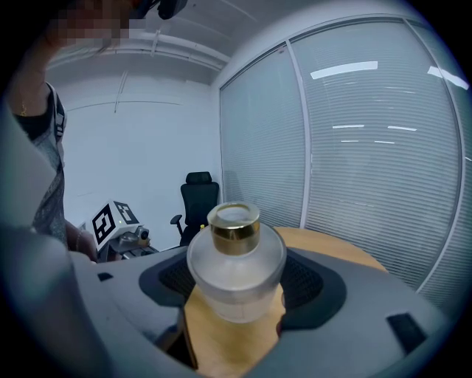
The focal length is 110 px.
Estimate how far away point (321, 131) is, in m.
0.57
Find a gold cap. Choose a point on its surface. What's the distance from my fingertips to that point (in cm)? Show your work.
Where the fingertips would meet: pixel (231, 244), depth ≈ 10.7 cm
Gold cap: pixel (233, 222), depth ≈ 5.8 cm
Ahead = object depth − fingertip depth = 5.8 − 10.7 = -4.9 cm
Right of the fingertips ≈ 0.5 cm
Down from the fingertips ≈ -3.7 cm
Total distance = √(ahead² + right² + down²) = √((-4.9)² + 0.5² + (-3.7)²) = 6.2 cm
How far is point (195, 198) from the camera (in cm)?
145.8
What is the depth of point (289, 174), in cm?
81.6
